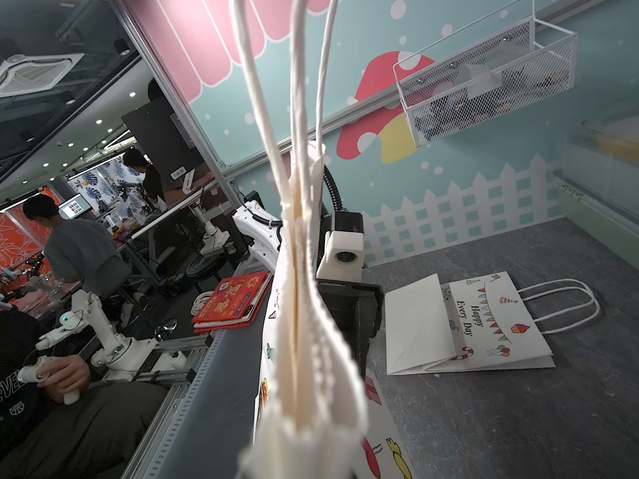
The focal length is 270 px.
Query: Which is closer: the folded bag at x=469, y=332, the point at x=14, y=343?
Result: folded bag at x=469, y=332
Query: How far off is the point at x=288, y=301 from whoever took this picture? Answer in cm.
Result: 10.0
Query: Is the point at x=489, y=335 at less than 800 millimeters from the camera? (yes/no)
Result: Yes
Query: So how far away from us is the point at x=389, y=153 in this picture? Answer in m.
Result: 0.725
